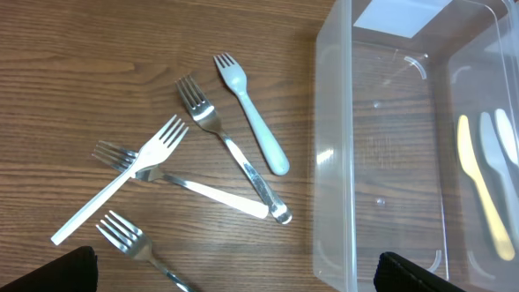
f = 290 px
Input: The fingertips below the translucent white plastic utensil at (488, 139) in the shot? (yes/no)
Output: Yes
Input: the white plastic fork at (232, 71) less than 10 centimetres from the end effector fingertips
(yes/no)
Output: No
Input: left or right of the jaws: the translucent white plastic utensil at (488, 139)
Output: right
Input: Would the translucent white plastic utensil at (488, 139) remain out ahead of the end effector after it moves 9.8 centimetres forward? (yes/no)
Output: Yes
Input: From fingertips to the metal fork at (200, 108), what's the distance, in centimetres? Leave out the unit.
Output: 24.0
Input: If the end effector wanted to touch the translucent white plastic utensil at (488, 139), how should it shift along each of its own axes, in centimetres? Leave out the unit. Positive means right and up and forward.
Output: (28.5, -4.9, 22.9)
